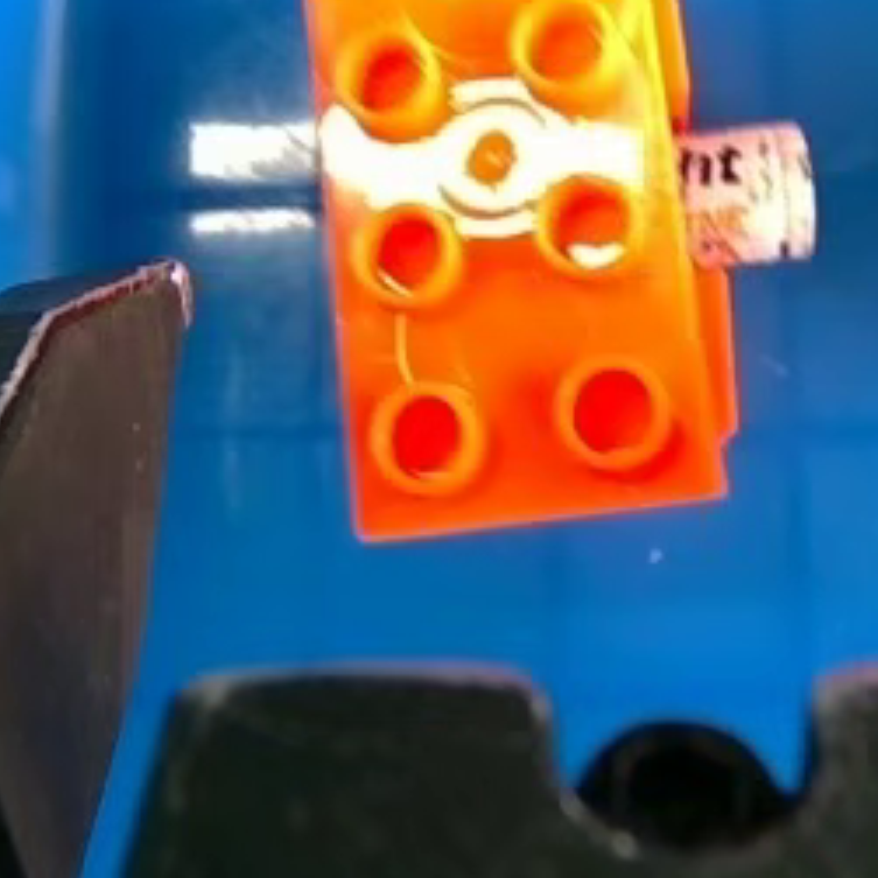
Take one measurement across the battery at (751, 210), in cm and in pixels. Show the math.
Physical size ≈ 1.3 cm
Opposite edges: (742, 128), (757, 264)
Size in the image = √((757 − 742)² + (264 − 128)²) = 137 px
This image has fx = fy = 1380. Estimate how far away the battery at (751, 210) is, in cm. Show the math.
Depth = focal length × physical size ÷ size in the image = 1380 × 1.3 ÷ 137 = 13.1 cm
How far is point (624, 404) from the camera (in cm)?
10.5
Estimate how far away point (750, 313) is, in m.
0.137
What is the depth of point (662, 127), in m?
0.109
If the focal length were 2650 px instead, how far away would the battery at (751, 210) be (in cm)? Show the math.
Depth = focal length × physical size ÷ size in the image = 2650 × 1.3 ÷ 137 = 25.1 cm
